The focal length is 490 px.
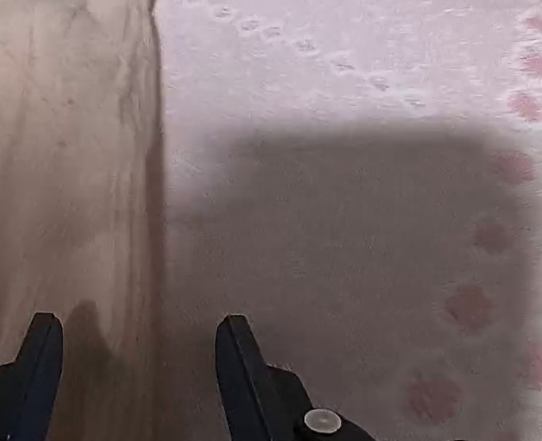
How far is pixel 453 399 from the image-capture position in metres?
0.109

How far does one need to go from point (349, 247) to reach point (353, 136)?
0.118 feet

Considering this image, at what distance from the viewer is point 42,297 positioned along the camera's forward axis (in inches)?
5.04

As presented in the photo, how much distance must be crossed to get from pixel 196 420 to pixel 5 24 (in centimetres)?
19.4

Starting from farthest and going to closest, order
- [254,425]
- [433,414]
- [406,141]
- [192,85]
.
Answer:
[192,85], [406,141], [433,414], [254,425]

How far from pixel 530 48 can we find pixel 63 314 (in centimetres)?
18.0

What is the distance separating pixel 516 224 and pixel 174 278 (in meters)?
0.098

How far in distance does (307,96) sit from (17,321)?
11.4 centimetres

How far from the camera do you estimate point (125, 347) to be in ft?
0.397

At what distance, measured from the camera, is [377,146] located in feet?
0.472

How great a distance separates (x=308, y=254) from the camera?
0.430ft

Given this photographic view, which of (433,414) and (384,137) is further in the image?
(384,137)

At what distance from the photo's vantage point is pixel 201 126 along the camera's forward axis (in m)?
0.156

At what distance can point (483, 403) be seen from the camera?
0.352ft

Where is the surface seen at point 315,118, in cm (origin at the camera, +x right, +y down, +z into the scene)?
(1.5, -3.1, 15.2)

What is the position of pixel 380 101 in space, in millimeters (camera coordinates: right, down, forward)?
(36, -37, 152)

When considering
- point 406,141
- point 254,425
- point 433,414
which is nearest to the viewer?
point 254,425

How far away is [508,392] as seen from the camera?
0.107 m

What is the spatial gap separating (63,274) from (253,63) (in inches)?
3.77

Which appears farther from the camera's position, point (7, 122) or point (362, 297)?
point (7, 122)

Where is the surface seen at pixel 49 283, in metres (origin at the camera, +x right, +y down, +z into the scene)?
(-0.063, 0.019, 0.130)

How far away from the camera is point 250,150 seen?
0.489 feet

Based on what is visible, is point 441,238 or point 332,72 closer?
point 441,238
